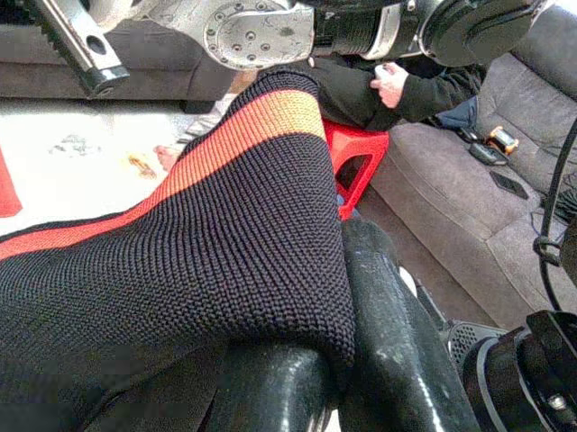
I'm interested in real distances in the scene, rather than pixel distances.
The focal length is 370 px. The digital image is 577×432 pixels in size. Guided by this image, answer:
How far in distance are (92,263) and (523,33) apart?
0.912 ft

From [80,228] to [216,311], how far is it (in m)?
0.06

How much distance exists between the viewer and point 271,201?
6.6cm

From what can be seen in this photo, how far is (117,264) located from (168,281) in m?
0.01

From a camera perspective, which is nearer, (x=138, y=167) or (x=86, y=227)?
(x=86, y=227)

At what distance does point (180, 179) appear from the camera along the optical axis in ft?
0.26

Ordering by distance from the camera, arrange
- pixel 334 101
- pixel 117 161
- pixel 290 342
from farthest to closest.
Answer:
pixel 117 161
pixel 334 101
pixel 290 342

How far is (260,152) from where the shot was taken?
2.86 inches

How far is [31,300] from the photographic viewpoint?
0.232ft

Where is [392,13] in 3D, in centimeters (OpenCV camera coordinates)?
(6.8, -13.5, 24.5)

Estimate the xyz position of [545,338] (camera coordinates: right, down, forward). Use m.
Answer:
(0.123, 0.060, 0.176)

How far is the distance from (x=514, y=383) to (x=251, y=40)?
0.812 feet

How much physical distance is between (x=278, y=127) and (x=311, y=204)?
0.02 m

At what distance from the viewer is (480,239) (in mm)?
1049

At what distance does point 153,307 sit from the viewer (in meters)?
0.06

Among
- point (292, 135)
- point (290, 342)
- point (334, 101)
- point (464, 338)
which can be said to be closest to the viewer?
point (290, 342)

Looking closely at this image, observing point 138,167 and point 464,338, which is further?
point 138,167

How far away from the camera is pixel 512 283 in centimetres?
99.5

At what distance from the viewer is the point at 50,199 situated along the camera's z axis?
936mm

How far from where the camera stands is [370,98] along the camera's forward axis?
0.95m

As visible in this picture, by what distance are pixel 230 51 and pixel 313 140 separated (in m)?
0.20

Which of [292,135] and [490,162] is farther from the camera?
[490,162]

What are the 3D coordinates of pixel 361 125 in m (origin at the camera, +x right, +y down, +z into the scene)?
(0.196, -0.251, 1.026)
